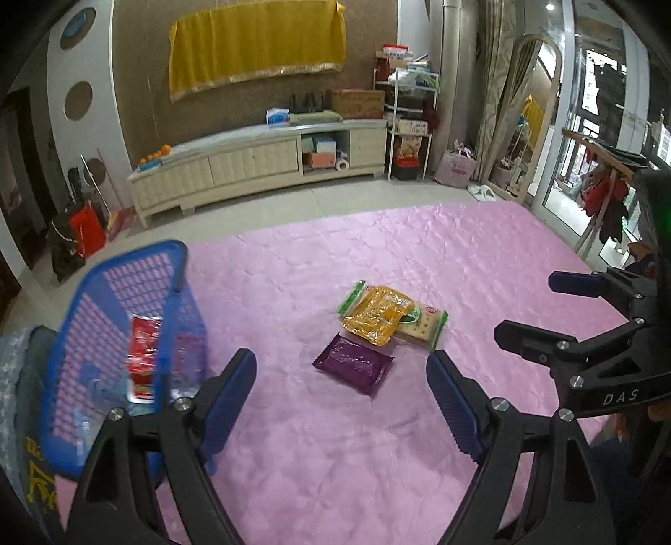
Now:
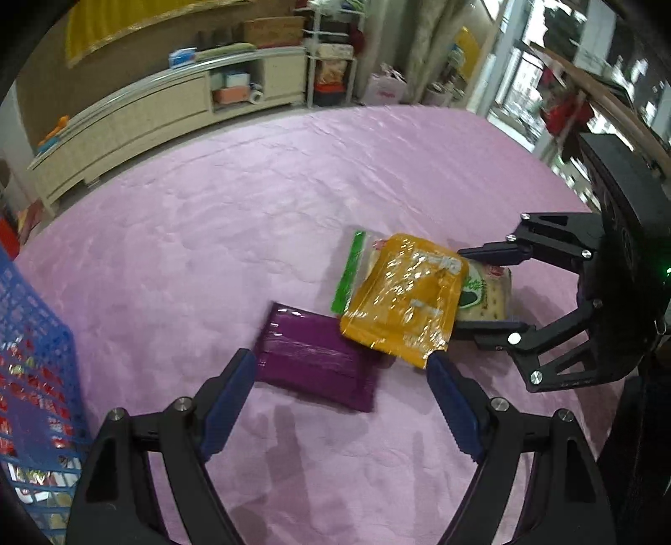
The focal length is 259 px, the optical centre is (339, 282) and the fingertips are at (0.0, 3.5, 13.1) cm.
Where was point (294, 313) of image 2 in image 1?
[349, 343]
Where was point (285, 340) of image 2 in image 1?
[339, 353]
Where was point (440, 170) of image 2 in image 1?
[461, 265]
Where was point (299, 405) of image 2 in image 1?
[336, 385]
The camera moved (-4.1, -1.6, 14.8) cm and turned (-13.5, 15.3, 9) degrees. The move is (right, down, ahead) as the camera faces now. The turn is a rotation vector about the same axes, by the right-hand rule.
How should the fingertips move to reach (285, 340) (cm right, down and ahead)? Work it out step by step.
Same point in image 1: (339, 353)
Lens distortion: small
Corrected for the turn = (339, 353) rotated by (13.5, -15.3, -9) degrees = (276, 296)
Shift in y = 296 - 340 = -44 px
Pixels from centre = 296 - 282 = 14 px
Depth = (focal length * move down - pixels from centre * move ahead) / shift = (259 * (-1.6) - 14 * 14.8) / (-44) = (-414.4 - 207.2) / (-44) = -621.6 / (-44) = 14.1 cm
Right of the camera ~ -3.1 cm
Down from the camera ~ 3.3 cm
From the fingertips = (right, down, depth) - fingertips = (-3.1, 3.3, 14.1) - (0.0, 3.5, 13.1) = (-3.1, -0.2, 1.0) cm
Between the fingers? maybe
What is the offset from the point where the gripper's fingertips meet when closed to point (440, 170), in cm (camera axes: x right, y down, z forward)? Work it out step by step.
Same point in image 1: (461, 265)
Lens distortion: significant, but it mostly cancels in the depth
Corrected for the turn = (461, 265) rotated by (13.5, -15.3, -9) degrees = (380, 192)
Shift in x = 380 - 440 = -60 px
Pixels from centre = 380 - 339 = 41 px
Depth = (focal length * move right - pixels from centre * move ahead) / shift = (259 * (-4.1) - 41 * 14.8) / (-60) = (-1061.9 - 606.8) / (-60) = -1668.7 / (-60) = 27.8 cm
Right of the camera ~ 12.4 cm
Down from the camera ~ -13.7 cm
From the fingertips = (right, down, depth) - fingertips = (12.4, -13.7, 27.8) - (0.0, 3.5, 13.1) = (12.4, -17.2, 14.7) cm
Between the fingers? no
